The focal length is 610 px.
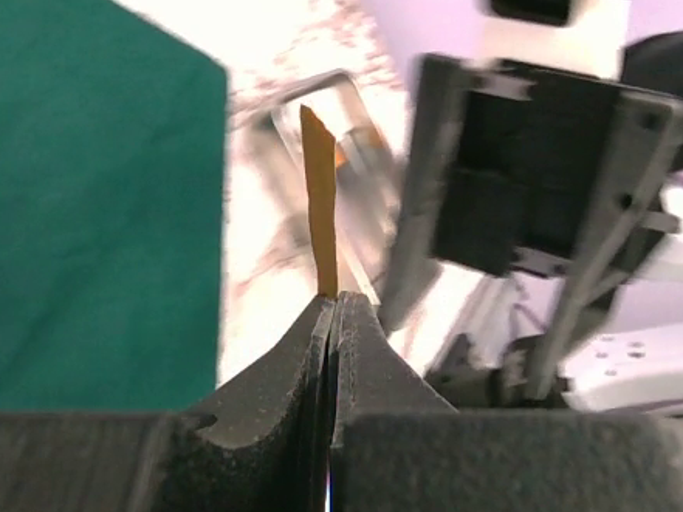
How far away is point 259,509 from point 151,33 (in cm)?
48.1

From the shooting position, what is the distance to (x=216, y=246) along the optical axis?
462 mm

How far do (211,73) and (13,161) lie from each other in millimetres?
199

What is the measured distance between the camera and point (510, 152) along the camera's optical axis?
271 mm

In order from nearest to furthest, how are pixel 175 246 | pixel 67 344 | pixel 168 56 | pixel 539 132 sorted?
pixel 539 132
pixel 67 344
pixel 175 246
pixel 168 56

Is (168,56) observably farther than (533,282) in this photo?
No

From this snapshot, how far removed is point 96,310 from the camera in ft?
1.229

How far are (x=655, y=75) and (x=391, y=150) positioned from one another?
35.6 cm

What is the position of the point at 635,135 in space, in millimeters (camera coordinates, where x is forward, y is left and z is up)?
(230, -115, 47)

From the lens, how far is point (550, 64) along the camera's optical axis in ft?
0.858

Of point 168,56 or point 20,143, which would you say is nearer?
point 20,143

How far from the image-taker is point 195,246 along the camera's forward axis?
44.7 centimetres

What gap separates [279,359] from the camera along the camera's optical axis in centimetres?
10.0

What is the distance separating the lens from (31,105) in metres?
0.376

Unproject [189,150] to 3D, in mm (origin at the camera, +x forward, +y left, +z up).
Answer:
(468, 116, 81)

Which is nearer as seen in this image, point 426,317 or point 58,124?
point 58,124

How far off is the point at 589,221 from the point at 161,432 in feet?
0.745

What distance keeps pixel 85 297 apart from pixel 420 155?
0.753 ft

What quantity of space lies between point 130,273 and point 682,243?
1.144 ft

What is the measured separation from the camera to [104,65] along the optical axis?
1.399ft

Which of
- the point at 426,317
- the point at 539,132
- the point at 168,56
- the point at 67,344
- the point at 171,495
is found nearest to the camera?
the point at 171,495

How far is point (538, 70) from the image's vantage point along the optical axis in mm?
258

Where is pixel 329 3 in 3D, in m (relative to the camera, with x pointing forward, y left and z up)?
(0.701, 0.015, 0.296)
